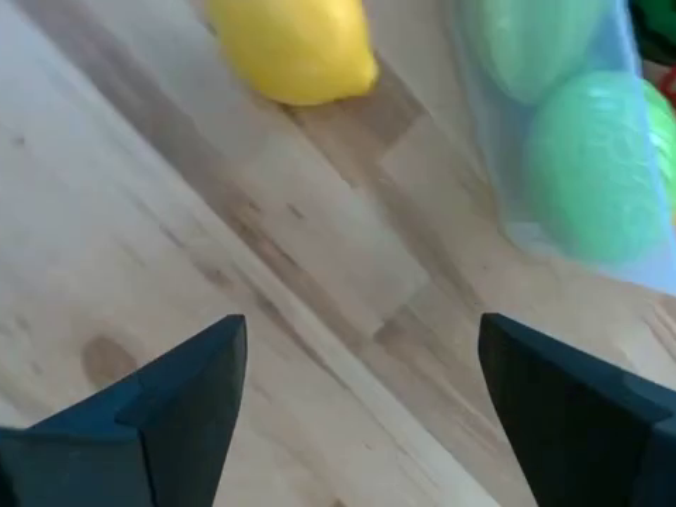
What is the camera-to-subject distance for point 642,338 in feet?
0.66

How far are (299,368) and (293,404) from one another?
1.4 cm

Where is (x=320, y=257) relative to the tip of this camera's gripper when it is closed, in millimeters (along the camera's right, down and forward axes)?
(-13, -17, 65)

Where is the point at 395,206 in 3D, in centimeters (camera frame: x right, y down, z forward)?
(2.2, -1.8, 18.0)

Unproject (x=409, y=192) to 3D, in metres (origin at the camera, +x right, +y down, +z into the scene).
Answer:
(0.028, -0.024, 0.181)

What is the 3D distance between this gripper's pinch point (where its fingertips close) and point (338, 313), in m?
0.07

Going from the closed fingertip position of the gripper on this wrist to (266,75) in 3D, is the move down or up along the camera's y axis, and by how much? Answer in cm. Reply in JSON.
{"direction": "up", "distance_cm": 7.6}

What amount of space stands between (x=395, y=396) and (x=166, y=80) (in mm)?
146

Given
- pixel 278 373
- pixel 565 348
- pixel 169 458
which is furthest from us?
pixel 278 373

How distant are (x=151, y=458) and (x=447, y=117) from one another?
0.16 m

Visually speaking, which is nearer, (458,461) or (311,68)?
(311,68)

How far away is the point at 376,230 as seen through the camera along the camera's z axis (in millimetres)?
178

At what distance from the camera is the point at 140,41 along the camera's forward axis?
159 millimetres

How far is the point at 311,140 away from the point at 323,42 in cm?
4.0

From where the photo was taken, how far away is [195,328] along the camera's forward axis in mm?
165

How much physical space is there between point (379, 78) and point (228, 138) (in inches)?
2.47

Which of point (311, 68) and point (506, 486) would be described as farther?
point (506, 486)

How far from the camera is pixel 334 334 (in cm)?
17.6

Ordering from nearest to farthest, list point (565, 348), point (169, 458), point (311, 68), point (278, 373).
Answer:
point (169, 458)
point (565, 348)
point (311, 68)
point (278, 373)

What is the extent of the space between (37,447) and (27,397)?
144 mm

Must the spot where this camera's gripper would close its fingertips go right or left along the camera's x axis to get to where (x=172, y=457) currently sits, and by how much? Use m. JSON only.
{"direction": "left", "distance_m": 0.031}

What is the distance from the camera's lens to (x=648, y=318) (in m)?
0.20

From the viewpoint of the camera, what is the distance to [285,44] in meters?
0.14

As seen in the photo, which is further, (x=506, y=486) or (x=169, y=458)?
(x=506, y=486)

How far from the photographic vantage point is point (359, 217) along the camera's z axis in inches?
6.96

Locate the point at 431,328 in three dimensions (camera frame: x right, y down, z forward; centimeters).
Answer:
(3.7, 3.0, 18.4)

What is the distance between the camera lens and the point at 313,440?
175 mm
